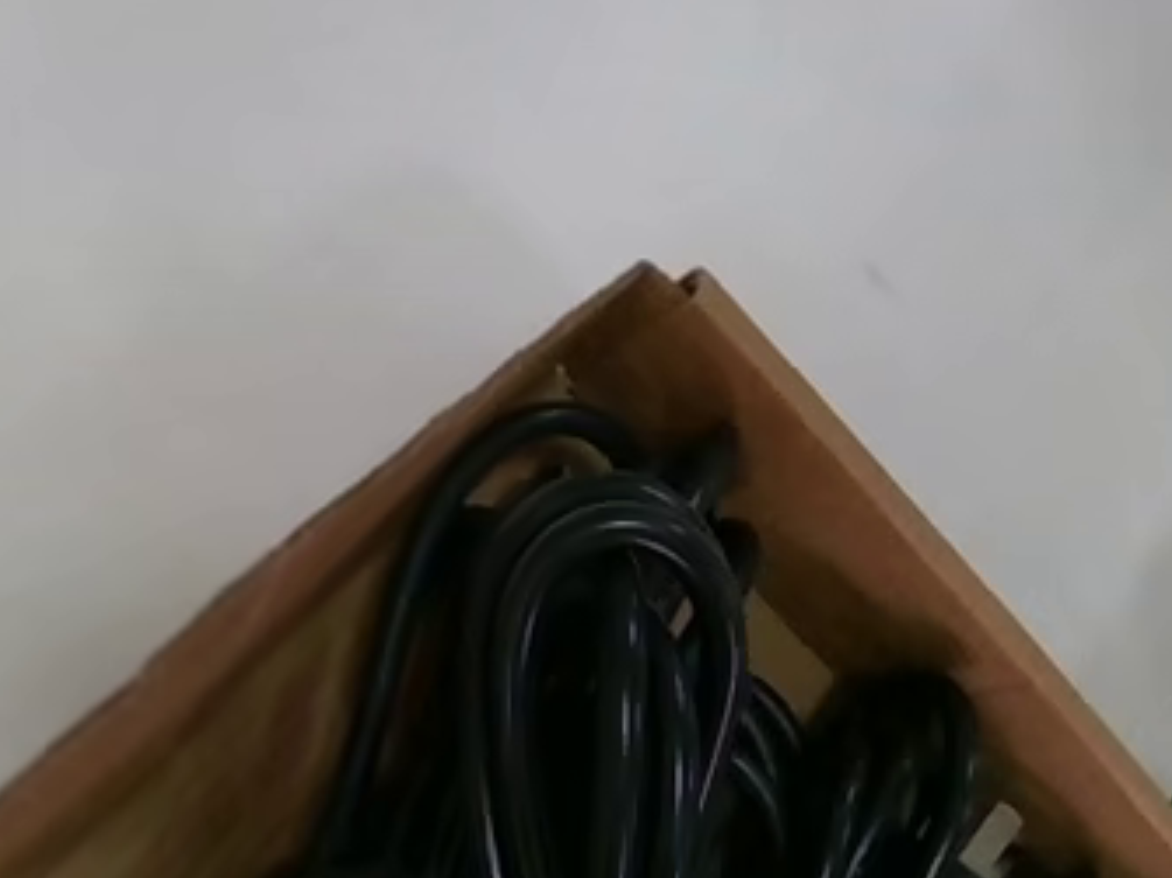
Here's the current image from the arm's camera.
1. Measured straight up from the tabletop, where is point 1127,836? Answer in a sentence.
Relative to the tabletop, the height of point 1127,836 is 4.5 centimeters.
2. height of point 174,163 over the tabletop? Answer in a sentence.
Measured up from the tabletop, point 174,163 is at 0.0 centimeters.
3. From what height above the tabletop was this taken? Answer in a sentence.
The camera is 25.9 centimeters above the tabletop.
